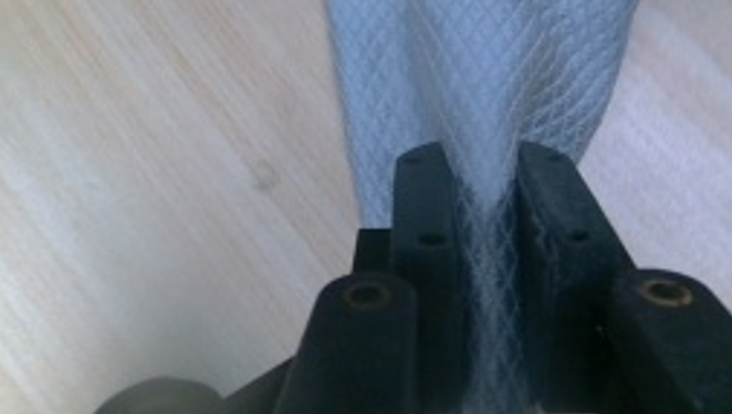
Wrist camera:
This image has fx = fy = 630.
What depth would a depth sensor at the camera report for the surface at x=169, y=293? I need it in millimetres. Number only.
131
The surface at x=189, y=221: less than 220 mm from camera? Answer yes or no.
Yes
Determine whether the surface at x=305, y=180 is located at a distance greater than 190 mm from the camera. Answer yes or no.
No
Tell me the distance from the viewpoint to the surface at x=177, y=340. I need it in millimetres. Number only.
130
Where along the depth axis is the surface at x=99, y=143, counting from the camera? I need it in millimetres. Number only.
135
